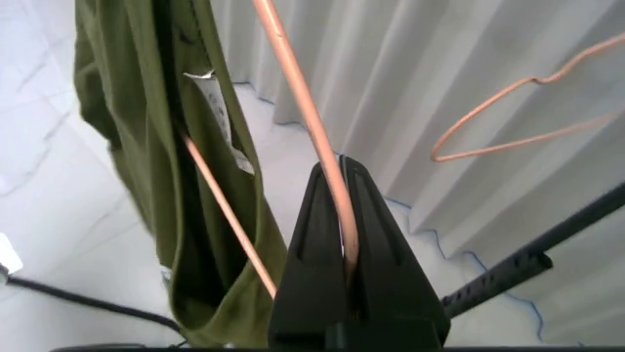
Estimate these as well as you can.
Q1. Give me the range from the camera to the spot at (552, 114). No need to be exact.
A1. Its depth is about 34 inches.

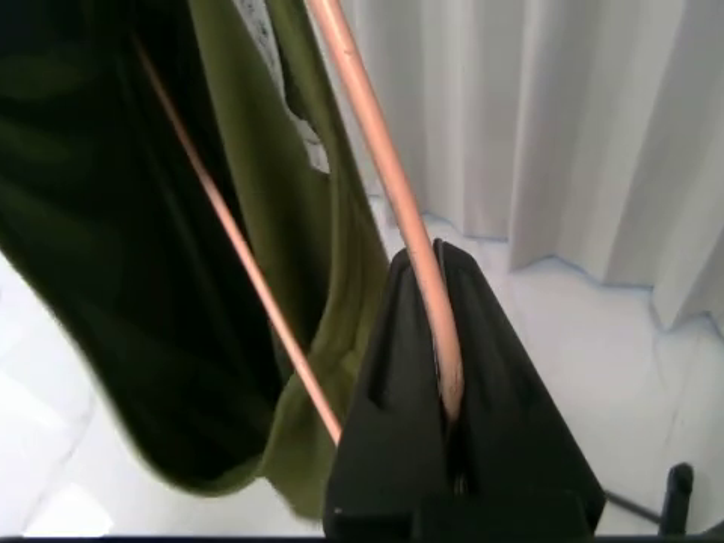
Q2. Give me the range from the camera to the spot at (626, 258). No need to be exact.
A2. Its depth is about 47 inches.

